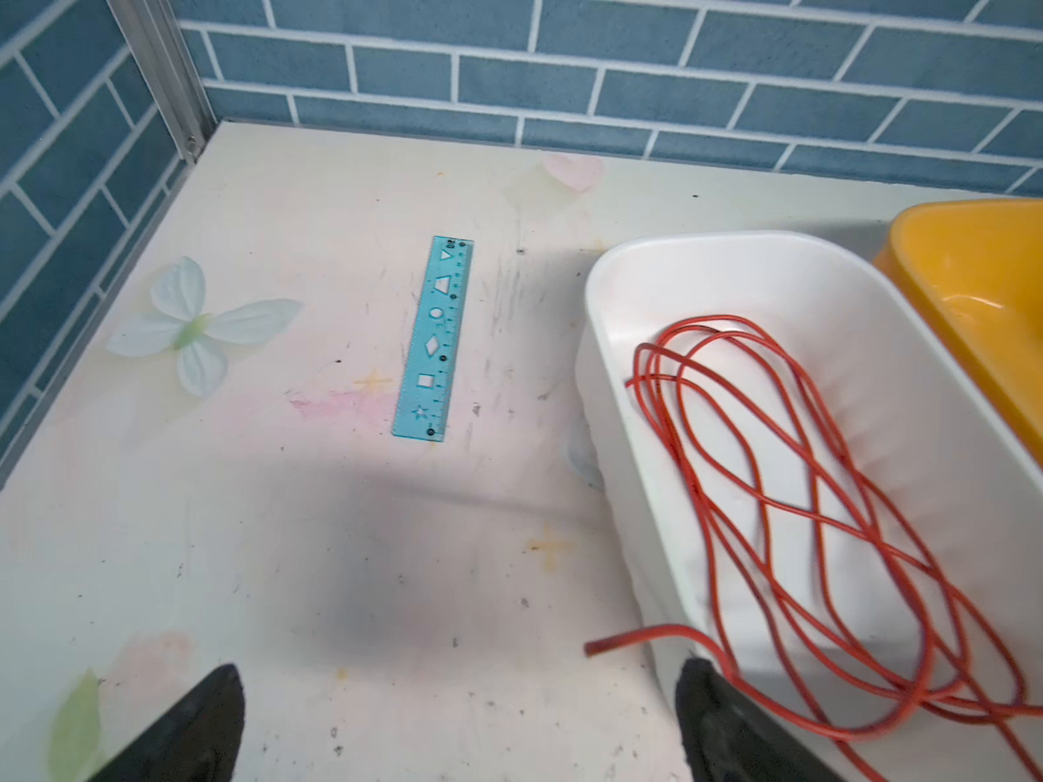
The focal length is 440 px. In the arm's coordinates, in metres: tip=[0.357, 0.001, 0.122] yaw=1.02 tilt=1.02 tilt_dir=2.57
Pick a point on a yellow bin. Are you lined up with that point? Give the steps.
Yellow bin: pixel (953, 253)
Where the gripper would land if lowered straight down: (440, 700)
Gap right in the picture ≈ 0.325 m
Gap up in the picture ≈ 0.229 m
Picture right, in the arm's axes = (cos(yaw), sin(yaw)) = (cos(1.02), sin(1.02)) = (0.523, 0.852)
Picture up, in the arm's axes = (-sin(yaw), cos(yaw)) = (-0.852, 0.523)
Move = gap right × picture right + gap up × picture up = 0.325 × (0.523, 0.852) + 0.229 × (-0.852, 0.523) = (-0.025, 0.397) m
New position = tip + move = (0.357, 0.001) + (-0.025, 0.397) = (0.332, 0.398) m
Distance to move = √((-0.025)² + 0.397²) = 0.398 m
Lined up (within 0.02 m)? 0.398 ≥ 0.02, so no
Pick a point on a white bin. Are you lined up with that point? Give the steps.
White bin: pixel (936, 449)
Where the gripper would land if lowered straight down: (440, 700)
Gap right in the picture ≈ 0.232 m
Gap up in the picture ≈ 0.093 m
Picture right, in the arm's axes = (cos(yaw), sin(yaw)) = (cos(1.02), sin(1.02)) = (0.523, 0.852)
Picture up, in the arm's axes = (-sin(yaw), cos(yaw)) = (-0.852, 0.523)
Move = gap right × picture right + gap up × picture up = 0.232 × (0.523, 0.852) + 0.093 × (-0.852, 0.523) = (0.042, 0.246) m
New position = tip + move = (0.357, 0.001) + (0.042, 0.246) = (0.399, 0.247) m
Distance to move = √(0.042² + 0.246²) = 0.250 m
Lined up (within 0.02 m)? 0.250 ≥ 0.02, so no
